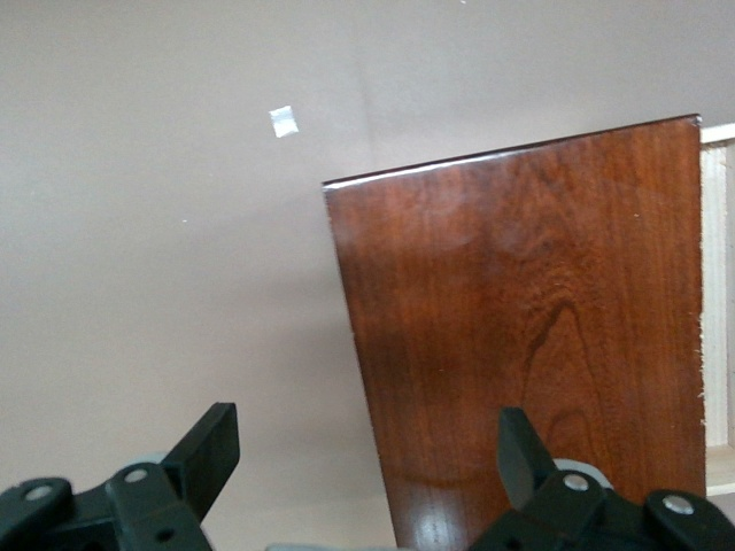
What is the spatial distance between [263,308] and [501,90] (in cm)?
37.1

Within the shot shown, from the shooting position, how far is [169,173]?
0.513m

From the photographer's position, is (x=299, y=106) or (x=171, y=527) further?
(x=299, y=106)

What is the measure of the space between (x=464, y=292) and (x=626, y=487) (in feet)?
0.703

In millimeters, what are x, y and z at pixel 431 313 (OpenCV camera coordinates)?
(44, 24, 326)

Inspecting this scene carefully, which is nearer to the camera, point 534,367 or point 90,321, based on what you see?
point 534,367

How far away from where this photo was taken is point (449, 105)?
48.6cm

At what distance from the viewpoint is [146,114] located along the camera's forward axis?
1.634ft

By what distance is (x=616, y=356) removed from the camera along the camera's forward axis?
33.0cm

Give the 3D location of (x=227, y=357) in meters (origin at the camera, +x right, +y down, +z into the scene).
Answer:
(-0.182, 0.098, 0.564)

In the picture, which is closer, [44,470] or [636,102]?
[636,102]

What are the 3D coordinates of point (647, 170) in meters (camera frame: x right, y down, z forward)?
(0.187, -0.075, 0.300)

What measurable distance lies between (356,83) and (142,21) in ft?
0.785

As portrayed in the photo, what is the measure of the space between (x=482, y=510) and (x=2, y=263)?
613mm

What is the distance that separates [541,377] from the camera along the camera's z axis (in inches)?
13.22

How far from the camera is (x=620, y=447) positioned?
34.8cm

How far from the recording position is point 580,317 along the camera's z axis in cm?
32.4

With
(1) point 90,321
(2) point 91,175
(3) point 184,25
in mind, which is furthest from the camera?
(1) point 90,321

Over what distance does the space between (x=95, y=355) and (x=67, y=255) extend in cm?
13.2

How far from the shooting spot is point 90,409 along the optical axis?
1.929 feet

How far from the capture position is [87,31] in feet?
1.575

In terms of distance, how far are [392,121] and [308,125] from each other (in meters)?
0.094

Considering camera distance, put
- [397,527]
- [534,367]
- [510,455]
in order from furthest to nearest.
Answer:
1. [397,527]
2. [534,367]
3. [510,455]
